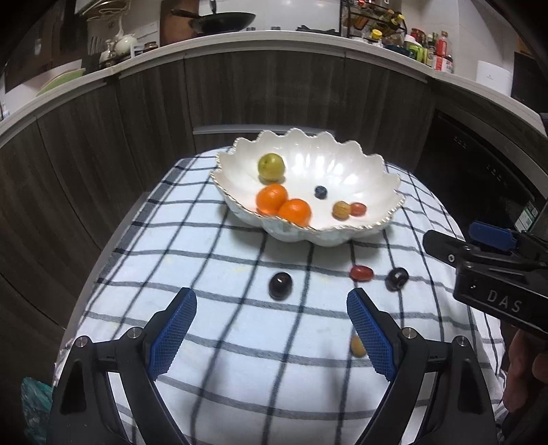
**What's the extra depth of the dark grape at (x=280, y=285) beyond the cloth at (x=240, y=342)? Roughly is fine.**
0.03 m.

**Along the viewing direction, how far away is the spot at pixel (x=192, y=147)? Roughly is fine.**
0.82 m.

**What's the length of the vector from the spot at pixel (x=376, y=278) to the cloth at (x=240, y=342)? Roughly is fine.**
0.17 m.

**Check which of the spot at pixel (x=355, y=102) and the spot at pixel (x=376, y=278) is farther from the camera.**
The spot at pixel (x=355, y=102).

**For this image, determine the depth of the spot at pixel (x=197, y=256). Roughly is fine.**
0.25 m.

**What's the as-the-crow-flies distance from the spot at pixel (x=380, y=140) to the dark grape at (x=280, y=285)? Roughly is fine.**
0.81 m.

